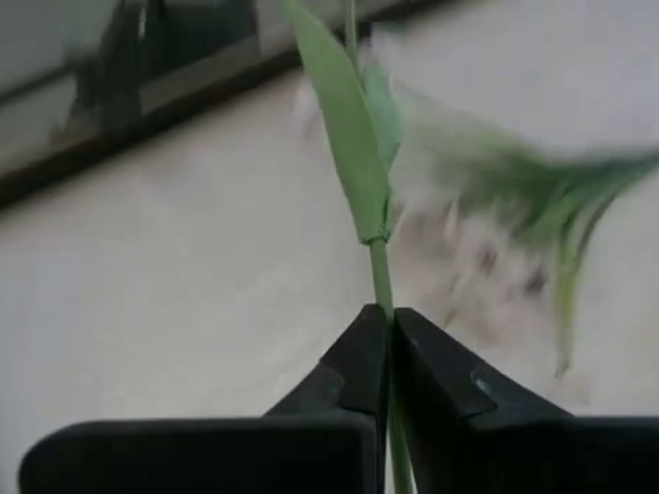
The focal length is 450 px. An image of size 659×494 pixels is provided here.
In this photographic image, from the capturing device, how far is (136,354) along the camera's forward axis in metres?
0.251

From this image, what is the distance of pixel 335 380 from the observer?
0.069 meters

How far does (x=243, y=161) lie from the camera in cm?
31.3

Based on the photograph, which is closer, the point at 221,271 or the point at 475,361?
the point at 475,361

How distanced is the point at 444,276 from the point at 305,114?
15.9 cm

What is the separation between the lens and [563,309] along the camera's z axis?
0.252 m

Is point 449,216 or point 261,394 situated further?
point 449,216

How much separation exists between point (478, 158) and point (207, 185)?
0.187 metres

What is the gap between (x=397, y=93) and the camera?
338 mm

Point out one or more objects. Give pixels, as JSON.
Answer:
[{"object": "green stem", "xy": [382, 268]}]

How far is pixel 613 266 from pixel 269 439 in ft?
0.950

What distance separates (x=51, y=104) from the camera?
356mm

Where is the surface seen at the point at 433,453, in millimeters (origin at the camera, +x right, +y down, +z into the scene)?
(17, 33, 70)

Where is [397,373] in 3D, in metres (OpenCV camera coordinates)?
(0.014, 0.026, 0.090)

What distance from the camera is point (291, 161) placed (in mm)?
312

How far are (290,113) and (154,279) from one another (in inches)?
6.03

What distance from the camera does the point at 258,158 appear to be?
314 millimetres
